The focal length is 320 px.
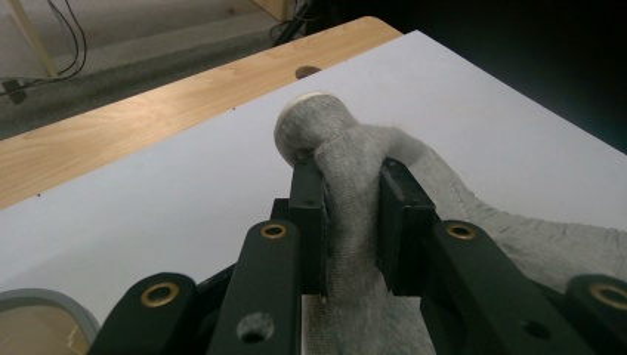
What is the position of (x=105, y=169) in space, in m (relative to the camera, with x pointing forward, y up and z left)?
(0.301, 0.008, 0.196)

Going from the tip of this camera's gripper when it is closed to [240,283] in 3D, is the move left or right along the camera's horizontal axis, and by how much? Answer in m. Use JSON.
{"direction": "left", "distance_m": 0.023}

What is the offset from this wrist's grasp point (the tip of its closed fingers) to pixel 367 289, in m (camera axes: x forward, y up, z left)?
(-0.026, -0.028, -0.004)

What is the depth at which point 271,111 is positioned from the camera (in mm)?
387

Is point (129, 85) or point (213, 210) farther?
point (129, 85)

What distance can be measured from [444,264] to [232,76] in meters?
0.44

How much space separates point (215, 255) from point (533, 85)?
0.84 meters

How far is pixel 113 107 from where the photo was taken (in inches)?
14.78

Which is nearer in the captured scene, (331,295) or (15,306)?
(331,295)

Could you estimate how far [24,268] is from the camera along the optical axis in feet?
0.78

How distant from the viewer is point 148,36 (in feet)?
5.14

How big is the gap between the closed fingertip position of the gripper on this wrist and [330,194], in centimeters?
2.7

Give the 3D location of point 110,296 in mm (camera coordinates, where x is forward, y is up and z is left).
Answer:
(237, -89, 152)

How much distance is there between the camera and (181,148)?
0.33 m

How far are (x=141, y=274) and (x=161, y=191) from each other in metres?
0.08

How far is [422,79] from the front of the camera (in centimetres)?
48.3

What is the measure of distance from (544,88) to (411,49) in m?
0.43

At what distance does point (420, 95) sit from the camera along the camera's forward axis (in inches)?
18.06

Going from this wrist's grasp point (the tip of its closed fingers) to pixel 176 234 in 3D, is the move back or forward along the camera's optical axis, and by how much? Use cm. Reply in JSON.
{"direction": "forward", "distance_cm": 16.4}

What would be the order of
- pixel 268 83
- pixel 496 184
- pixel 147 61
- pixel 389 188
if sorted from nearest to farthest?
pixel 389 188 → pixel 496 184 → pixel 268 83 → pixel 147 61

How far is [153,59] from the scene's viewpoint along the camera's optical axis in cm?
146.7

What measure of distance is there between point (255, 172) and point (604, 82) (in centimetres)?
75.3

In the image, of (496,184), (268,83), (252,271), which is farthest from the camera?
(268,83)

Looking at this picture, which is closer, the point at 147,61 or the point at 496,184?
the point at 496,184

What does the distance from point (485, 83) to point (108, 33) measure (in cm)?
171.3

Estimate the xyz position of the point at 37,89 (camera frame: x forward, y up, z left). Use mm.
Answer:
(1258, 349, 1090)

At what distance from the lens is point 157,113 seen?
38.2cm
